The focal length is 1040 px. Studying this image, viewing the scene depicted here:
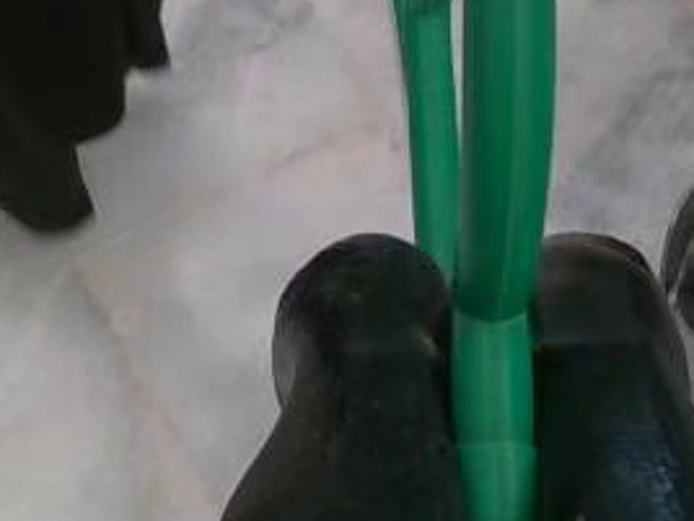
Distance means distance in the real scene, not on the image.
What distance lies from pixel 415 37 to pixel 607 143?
807mm

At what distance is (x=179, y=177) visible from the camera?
84.2cm

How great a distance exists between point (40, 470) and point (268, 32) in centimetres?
39.8

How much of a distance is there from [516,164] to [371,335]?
0.02 metres

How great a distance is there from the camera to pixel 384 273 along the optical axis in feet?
0.27

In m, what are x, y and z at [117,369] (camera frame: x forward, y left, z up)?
(0.792, 0.173, -0.082)

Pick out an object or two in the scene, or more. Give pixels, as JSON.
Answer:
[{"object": "green wire", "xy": [506, 97]}]

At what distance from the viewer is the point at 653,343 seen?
76 millimetres

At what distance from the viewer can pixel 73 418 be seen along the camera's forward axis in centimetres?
77.7

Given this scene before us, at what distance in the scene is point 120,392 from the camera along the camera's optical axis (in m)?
0.79

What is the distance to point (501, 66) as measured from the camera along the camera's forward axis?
7.1 cm

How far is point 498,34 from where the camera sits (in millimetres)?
71

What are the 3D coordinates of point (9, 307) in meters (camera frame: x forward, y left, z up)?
(0.789, 0.253, -0.035)

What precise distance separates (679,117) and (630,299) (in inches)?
35.31

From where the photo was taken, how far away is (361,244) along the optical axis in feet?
0.29
